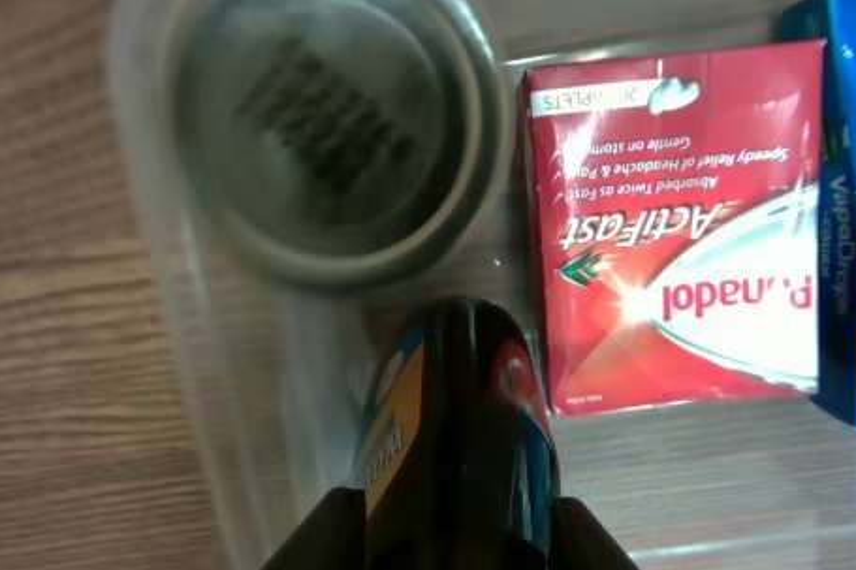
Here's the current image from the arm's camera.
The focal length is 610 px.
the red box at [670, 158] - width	3 inches
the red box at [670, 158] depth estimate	6 inches
